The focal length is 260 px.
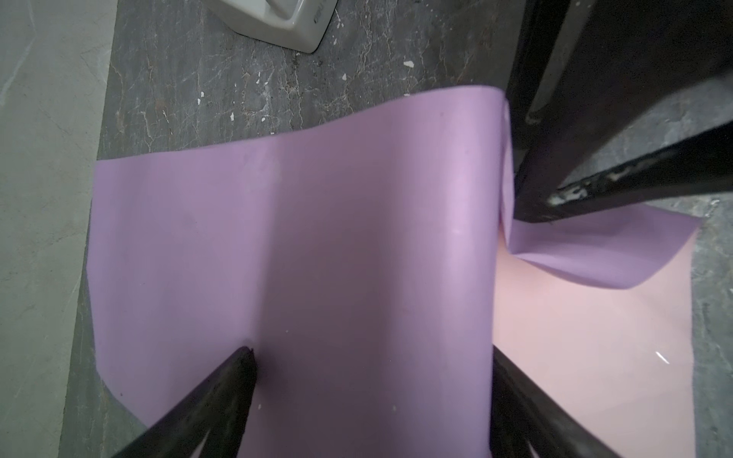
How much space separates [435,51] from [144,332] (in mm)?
207

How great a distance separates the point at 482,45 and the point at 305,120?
0.392ft

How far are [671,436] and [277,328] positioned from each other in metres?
0.157

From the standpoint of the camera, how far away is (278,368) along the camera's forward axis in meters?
0.088

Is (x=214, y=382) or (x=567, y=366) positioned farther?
(x=567, y=366)

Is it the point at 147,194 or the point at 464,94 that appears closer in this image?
the point at 464,94

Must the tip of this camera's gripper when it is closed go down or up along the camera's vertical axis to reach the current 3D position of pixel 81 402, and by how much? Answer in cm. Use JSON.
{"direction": "down", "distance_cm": 17.2}

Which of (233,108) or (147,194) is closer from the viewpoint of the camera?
(147,194)

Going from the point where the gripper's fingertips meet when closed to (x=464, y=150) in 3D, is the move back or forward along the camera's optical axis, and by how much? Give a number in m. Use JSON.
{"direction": "back", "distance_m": 0.033}

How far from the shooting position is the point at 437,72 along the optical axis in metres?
0.147

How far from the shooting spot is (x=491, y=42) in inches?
5.33

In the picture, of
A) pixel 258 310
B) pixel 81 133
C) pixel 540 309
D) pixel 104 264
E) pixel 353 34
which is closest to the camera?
pixel 258 310

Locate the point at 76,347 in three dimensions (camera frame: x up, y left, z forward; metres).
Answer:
(-0.163, 0.387, 0.342)

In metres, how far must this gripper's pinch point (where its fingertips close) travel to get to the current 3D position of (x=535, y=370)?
0.084

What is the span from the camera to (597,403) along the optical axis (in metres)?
0.110

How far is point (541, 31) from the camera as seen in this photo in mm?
76

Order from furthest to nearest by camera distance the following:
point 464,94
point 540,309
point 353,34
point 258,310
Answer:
point 353,34, point 540,309, point 258,310, point 464,94

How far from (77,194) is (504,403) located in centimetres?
51.9

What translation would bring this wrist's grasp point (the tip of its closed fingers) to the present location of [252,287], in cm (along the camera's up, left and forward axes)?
(2.6, 4.2, 0.2)

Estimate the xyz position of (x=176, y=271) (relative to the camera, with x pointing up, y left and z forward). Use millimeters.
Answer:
(-23, 85, 115)

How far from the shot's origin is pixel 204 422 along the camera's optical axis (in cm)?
6.7

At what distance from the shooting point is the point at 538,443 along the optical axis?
0.063m

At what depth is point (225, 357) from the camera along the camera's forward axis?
100 millimetres

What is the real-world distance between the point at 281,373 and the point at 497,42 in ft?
0.568

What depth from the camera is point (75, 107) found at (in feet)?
1.107

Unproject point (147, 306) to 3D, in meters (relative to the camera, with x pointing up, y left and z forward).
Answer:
(-0.041, 0.106, 0.124)

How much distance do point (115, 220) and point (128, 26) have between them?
332 mm
